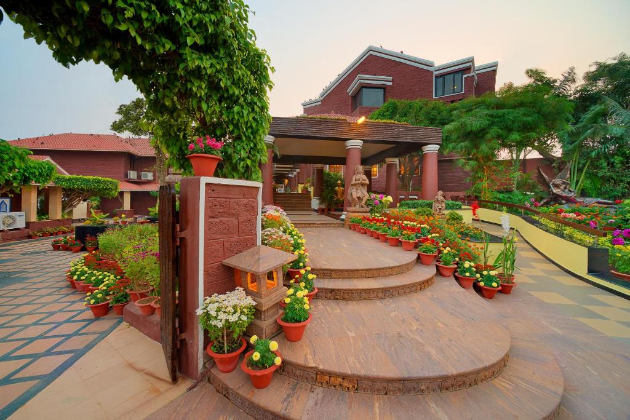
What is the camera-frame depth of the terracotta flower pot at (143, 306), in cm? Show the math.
Edges: (133, 304), (156, 297)
Physical span across the line of sight ≈ 32.2 cm
Span in pixels = √((156 − 133)² + (304 − 297)²) = 24 px
Focal length ≈ 230 px
Depth = focal length × physical span / span in pixels = 230 × 32.2 / 24 = 308.6 cm
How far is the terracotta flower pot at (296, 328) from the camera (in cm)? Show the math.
Edges: (276, 319), (311, 319)
Physical span across the line of sight ≈ 36.4 cm
Span in pixels = 311 − 276 = 35 px
Depth = focal length × physical span / span in pixels = 230 × 36.4 / 35 = 239.2 cm
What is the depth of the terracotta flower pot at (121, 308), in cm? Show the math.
Edges: (112, 307), (130, 302)
Physical span across the line of sight ≈ 29.8 cm
Span in pixels = √((130 − 112)² + (307 − 302)²) = 19 px
Depth = focal length × physical span / span in pixels = 230 × 29.8 / 19 = 360.7 cm
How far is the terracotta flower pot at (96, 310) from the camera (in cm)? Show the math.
Edges: (88, 307), (109, 303)
Physical span across the line of sight ≈ 34.5 cm
Span in pixels = √((109 − 88)² + (307 − 303)²) = 21 px
Depth = focal length × physical span / span in pixels = 230 × 34.5 / 21 = 377.9 cm
